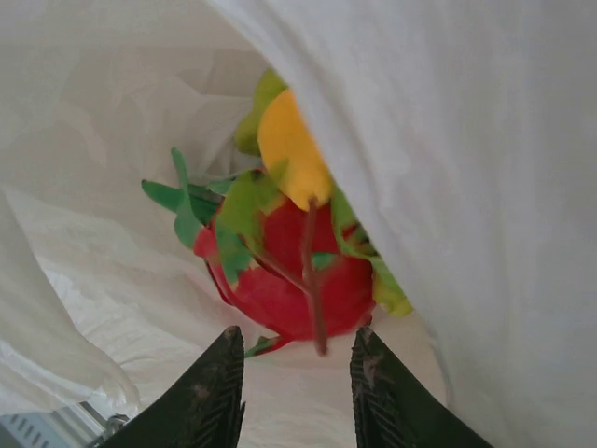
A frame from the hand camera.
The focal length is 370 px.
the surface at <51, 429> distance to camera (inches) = 14.2
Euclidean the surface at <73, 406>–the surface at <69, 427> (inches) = 0.9
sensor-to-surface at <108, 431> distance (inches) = 13.5
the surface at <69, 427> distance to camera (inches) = 14.0
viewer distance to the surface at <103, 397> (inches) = 13.4
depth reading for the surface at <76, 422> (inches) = 13.9
